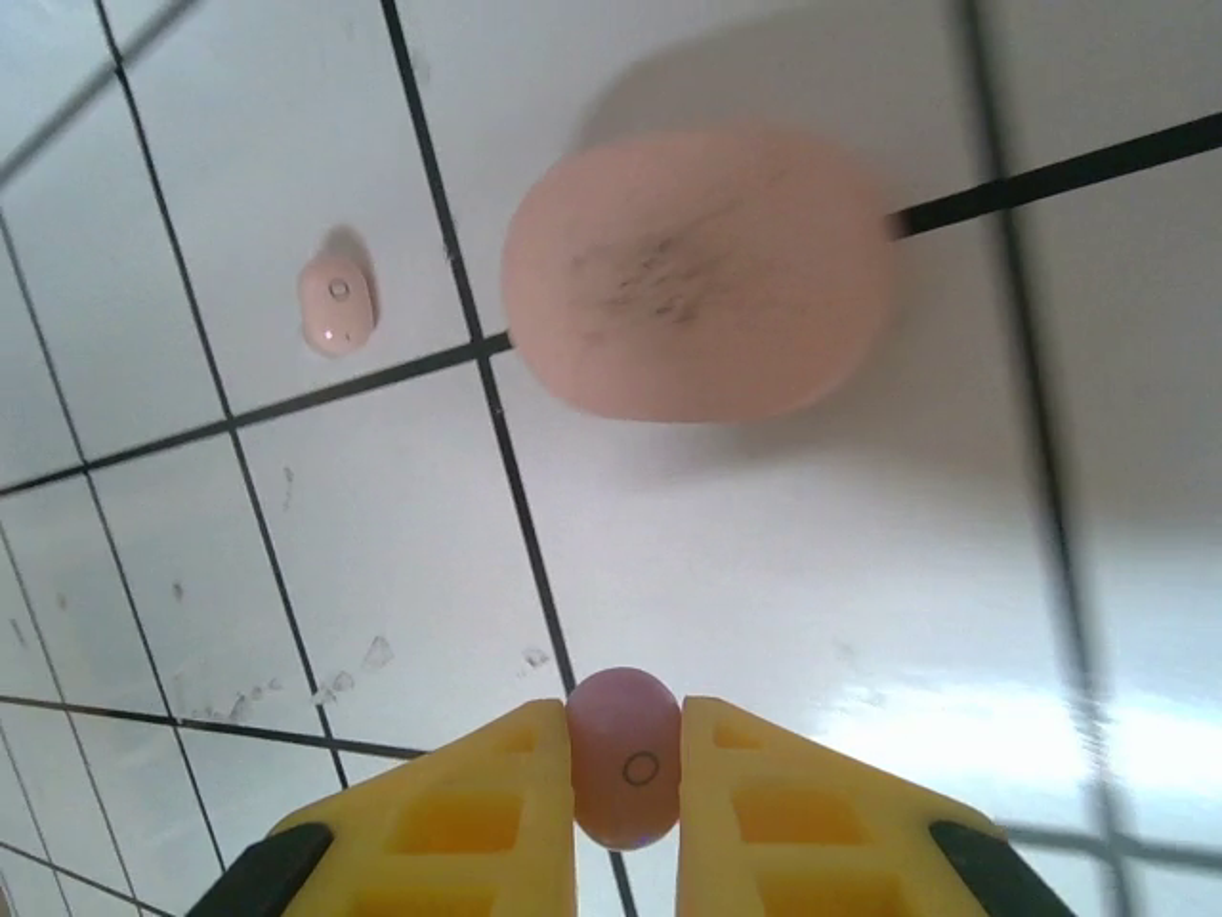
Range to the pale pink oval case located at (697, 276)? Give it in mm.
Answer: 101 millimeters or so.
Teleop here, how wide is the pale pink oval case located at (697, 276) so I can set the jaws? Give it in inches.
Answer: Just about 1.5 inches.
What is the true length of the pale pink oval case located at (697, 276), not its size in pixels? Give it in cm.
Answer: 5.8 centimeters, roughly.
